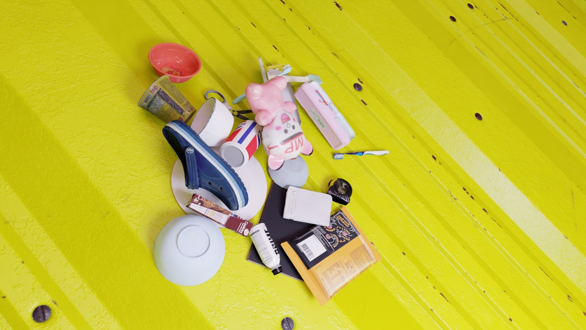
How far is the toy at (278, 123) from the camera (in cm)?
101.1
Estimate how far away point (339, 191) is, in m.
1.063
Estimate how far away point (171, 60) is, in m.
1.042
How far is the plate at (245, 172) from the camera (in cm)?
98.7
